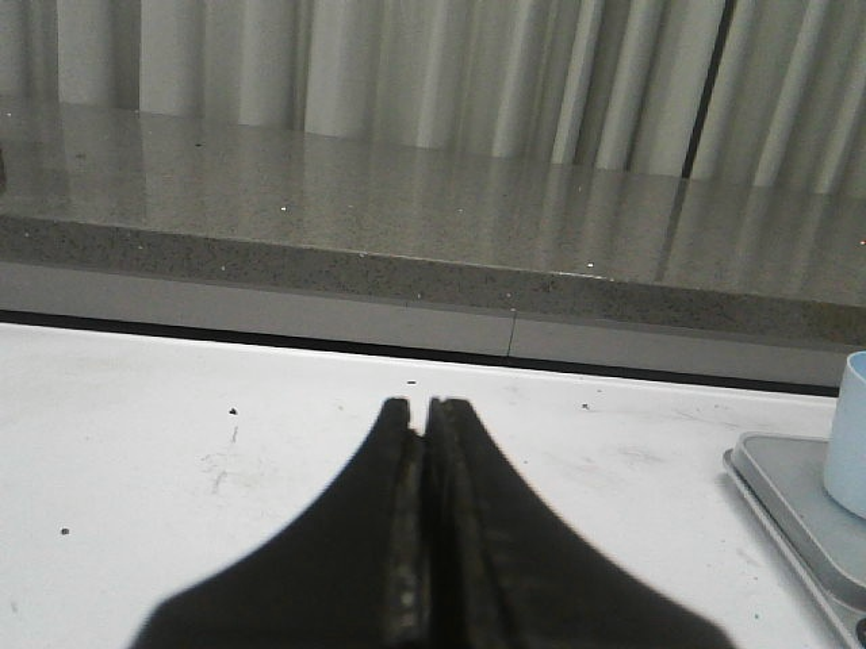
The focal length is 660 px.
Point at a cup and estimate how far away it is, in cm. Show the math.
Position in the image: (846, 453)
Edges: (845, 369), (845, 507)
Size in the image = 507 - 369 = 138 px
Actual size ≈ 8.1 cm
Depth = focal length × actual size / size in the image = 660 × 8.1 / 138 = 38.7 cm
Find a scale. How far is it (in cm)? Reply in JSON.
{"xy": [777, 469], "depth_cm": 42.8}
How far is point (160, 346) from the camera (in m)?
0.568
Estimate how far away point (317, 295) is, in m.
0.582
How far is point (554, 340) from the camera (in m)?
0.610
